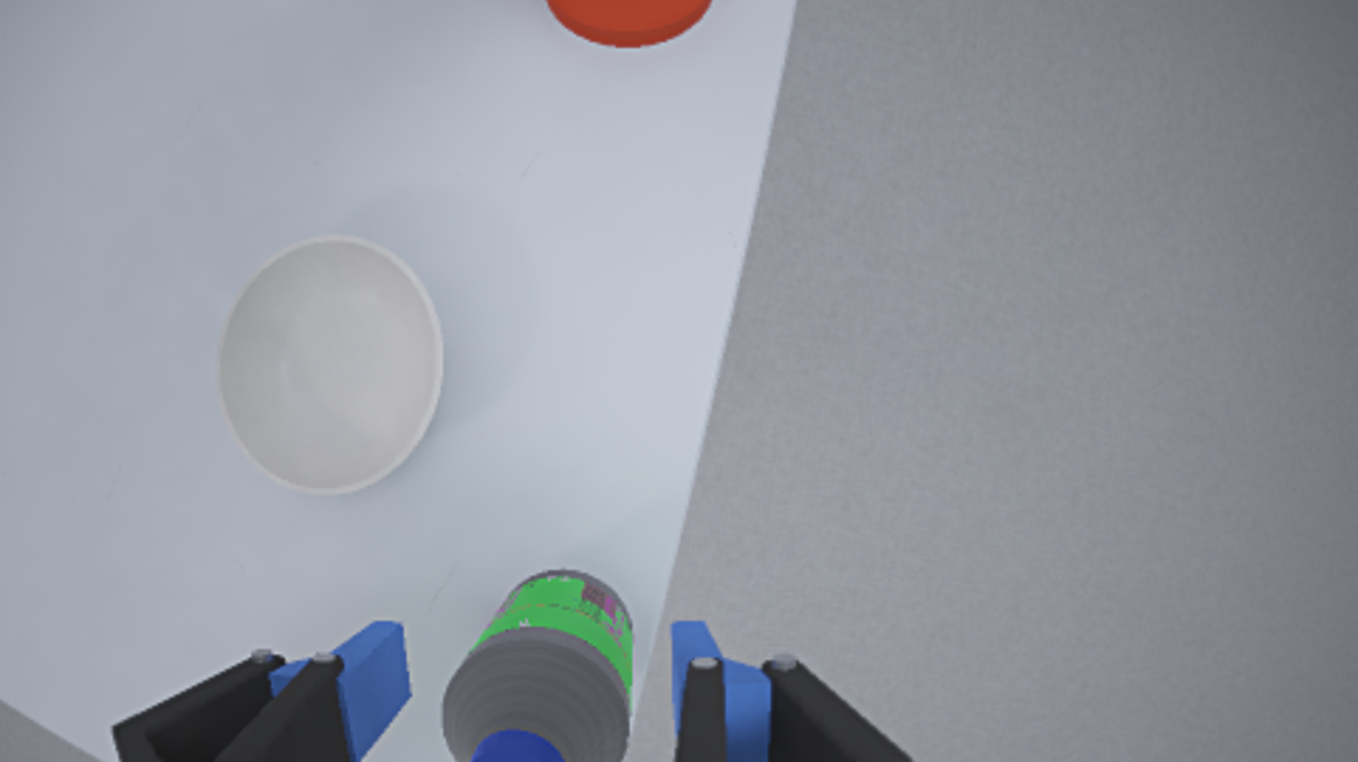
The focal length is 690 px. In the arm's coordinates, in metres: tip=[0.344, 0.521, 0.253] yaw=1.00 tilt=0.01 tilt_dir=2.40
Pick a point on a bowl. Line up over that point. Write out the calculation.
Bowl: pixel (328, 365)
Spot straight below the gripper: (587, 536)
Error right in the image ≈ -0.124 m
Error up in the image ≈ 0.086 m
Image right, in the arm's axes = (cos(yaw), sin(yaw)) = (cos(1.00), sin(1.00)) = (0.540, 0.841)
Image up, in the arm's axes = (-sin(yaw), cos(yaw)) = (-0.841, 0.540)
Move = error right · image right + error up · image up = -0.124 · (0.540, 0.841) + 0.086 · (-0.841, 0.540) = (-0.139, -0.058) m
New position = tip + move = (0.344, 0.521) + (-0.139, -0.058) = (0.205, 0.463) m
Length of the move = √((-0.139)² + (-0.058)²) = 0.151 m
Already lined up (within 0.02 m)? 0.151 ≥ 0.02, so no
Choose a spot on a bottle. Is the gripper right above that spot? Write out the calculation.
Bottle: pixel (546, 690)
Spot straight below the gripper: (587, 536)
Error right in the image ≈ -0.005 m
Error up in the image ≈ -0.027 m
Image right, in the arm's axes = (cos(yaw), sin(yaw)) = (cos(1.00), sin(1.00)) = (0.540, 0.841)
Image up, in the arm's axes = (-sin(yaw), cos(yaw)) = (-0.841, 0.540)
Move = error right · image right + error up · image up = -0.005 · (0.540, 0.841) + (-0.027) · (-0.841, 0.540) = (0.020, -0.019) m
New position = tip + move = (0.344, 0.521) + (0.020, -0.019) = (0.364, 0.502) m
Length of the move = √(0.020² + (-0.019)²) = 0.028 m
Lined up (within 0.02 m)? 0.028 ≥ 0.02, so no
